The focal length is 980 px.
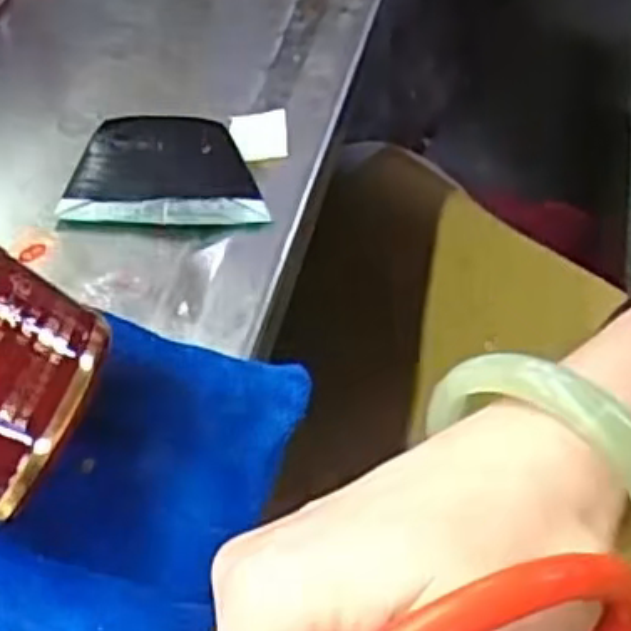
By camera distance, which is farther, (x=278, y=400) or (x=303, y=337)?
(x=303, y=337)

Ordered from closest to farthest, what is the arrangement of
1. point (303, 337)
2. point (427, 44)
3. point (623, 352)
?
point (623, 352) < point (303, 337) < point (427, 44)

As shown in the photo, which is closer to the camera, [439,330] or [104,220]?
[104,220]

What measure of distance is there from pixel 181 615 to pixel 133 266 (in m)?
0.163

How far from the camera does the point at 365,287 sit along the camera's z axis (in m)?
0.627

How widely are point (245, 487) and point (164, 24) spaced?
27.5 centimetres

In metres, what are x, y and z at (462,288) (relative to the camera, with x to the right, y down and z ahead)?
(0.089, -0.017, 0.630)

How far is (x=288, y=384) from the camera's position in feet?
1.146

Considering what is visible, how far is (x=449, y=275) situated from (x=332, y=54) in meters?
0.181

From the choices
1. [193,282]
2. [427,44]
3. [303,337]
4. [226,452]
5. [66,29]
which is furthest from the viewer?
[427,44]

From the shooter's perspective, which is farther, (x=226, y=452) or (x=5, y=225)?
(x=5, y=225)

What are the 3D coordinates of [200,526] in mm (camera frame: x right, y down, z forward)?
(-39, 71, 332)

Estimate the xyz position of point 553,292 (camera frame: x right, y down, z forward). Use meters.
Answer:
(0.142, -0.015, 0.629)

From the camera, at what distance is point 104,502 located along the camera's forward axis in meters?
0.328

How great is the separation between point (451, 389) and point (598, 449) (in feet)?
0.151

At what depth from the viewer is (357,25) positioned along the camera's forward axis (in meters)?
0.527

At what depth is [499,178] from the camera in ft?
5.184

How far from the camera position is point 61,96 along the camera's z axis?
1.512 feet

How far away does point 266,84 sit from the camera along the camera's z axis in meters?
0.487

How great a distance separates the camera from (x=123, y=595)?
0.301 metres

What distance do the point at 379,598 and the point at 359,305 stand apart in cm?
41.6

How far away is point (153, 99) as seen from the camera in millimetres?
460

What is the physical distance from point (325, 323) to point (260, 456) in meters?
0.280
